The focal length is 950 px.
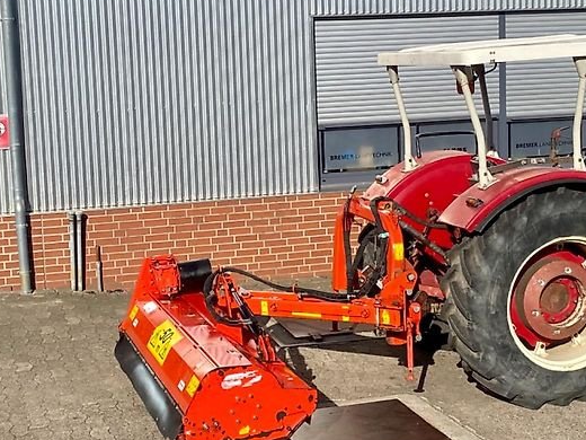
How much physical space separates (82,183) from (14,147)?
0.73 metres

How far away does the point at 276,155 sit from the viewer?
9519 mm

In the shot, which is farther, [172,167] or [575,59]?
[172,167]

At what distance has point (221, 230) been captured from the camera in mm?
9359

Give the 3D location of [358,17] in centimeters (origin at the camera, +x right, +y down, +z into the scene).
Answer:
(67, -205, 958)

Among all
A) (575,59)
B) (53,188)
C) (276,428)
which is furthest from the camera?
(53,188)

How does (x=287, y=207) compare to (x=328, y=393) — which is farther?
(x=287, y=207)

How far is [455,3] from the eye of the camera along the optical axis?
386 inches

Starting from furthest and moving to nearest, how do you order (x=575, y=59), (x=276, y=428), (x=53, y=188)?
1. (x=53, y=188)
2. (x=575, y=59)
3. (x=276, y=428)

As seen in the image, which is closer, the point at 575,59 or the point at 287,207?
the point at 575,59

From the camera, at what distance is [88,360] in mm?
7062

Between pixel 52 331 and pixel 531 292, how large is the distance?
4001mm

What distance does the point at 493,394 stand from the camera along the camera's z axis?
19.6ft

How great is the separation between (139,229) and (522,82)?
435 centimetres

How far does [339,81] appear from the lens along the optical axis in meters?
9.64

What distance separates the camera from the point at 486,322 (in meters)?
5.61

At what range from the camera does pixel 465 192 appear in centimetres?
594

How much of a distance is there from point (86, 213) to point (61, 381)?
2691mm

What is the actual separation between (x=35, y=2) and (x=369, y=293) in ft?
15.0

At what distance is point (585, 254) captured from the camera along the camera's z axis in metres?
6.10

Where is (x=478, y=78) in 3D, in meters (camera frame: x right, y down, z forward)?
(1.26, -0.96, 6.48)

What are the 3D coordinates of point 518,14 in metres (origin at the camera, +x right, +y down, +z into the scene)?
(2.39, -2.18, 10.06)

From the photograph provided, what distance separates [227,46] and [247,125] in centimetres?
80
